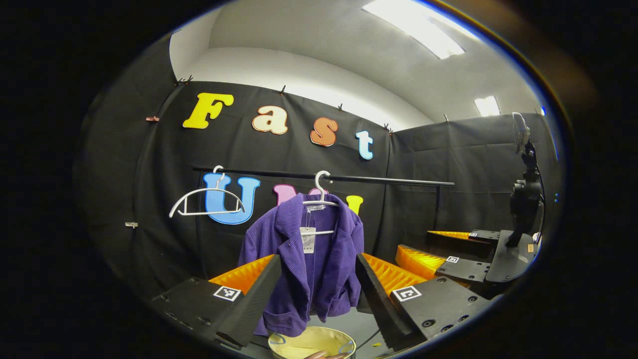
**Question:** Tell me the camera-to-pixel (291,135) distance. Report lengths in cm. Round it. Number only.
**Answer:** 95

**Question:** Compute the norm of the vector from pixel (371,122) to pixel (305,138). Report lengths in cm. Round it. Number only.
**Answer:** 69

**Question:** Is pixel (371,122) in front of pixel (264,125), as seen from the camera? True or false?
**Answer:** false

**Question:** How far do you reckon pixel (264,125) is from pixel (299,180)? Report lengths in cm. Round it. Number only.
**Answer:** 44

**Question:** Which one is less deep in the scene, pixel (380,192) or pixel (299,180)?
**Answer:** pixel (299,180)

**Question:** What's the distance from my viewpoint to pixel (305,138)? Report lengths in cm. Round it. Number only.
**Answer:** 99

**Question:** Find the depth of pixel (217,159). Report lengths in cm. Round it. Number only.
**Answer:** 74

